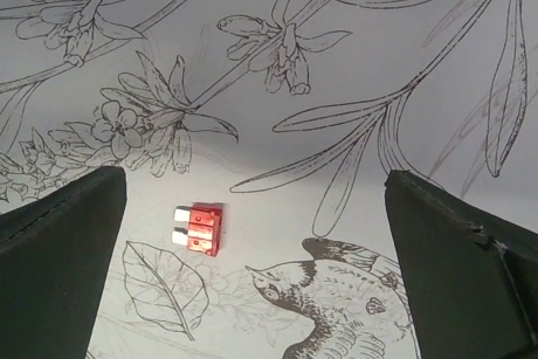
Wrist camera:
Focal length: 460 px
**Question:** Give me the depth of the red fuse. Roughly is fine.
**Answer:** Roughly 18 centimetres.

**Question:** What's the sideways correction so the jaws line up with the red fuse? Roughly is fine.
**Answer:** Left: 2 centimetres.

